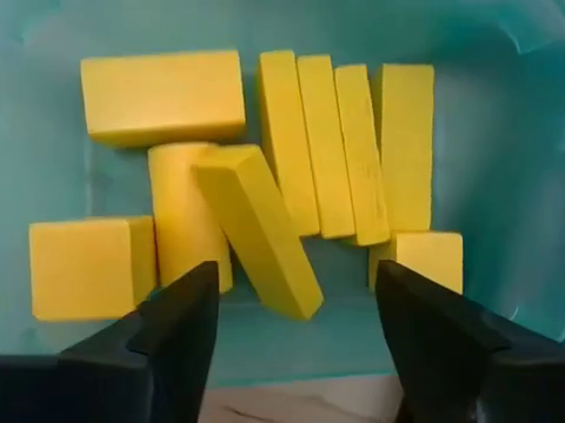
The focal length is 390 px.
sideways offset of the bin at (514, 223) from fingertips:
9.2 centimeters right
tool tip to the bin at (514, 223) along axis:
4.6 centimeters
